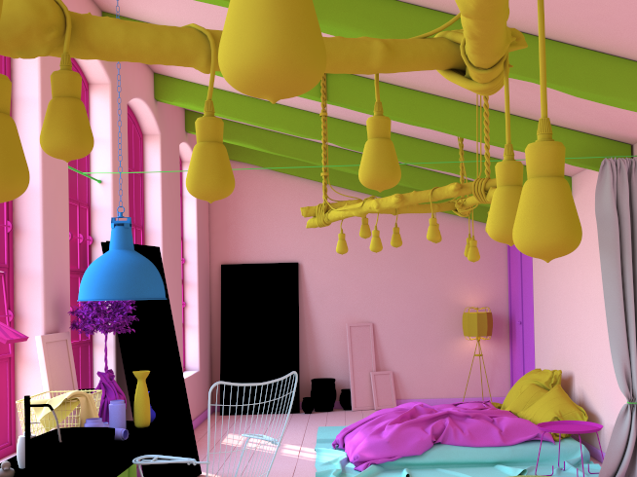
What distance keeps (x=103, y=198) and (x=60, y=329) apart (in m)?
1.82

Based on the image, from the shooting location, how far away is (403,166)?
36.7 feet

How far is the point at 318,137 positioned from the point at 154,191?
194 centimetres

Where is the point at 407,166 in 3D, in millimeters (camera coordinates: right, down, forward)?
(1155, -923, 11169)

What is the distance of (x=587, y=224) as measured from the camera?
868 cm

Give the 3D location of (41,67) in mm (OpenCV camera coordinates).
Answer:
(-1839, -1133, 5939)

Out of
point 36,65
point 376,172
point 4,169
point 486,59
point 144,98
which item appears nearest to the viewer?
point 4,169

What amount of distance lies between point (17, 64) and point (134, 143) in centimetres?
353

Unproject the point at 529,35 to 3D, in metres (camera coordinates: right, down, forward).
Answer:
(1.30, -1.25, 5.32)

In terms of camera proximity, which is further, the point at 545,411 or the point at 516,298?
the point at 516,298

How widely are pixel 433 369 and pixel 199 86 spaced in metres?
5.78

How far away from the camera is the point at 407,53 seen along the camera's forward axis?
2007 millimetres

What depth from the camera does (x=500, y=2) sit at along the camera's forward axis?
4.61 ft

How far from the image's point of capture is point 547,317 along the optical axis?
10419mm

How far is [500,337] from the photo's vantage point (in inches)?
505

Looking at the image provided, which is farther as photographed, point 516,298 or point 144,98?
point 516,298

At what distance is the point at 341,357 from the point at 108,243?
614cm

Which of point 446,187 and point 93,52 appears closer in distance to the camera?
point 93,52

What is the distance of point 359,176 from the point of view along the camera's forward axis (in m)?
2.04

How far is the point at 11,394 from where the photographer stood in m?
5.73

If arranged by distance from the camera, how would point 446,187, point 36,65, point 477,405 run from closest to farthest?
point 36,65, point 446,187, point 477,405

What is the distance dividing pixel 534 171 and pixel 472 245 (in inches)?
220

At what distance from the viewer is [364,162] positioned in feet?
6.66
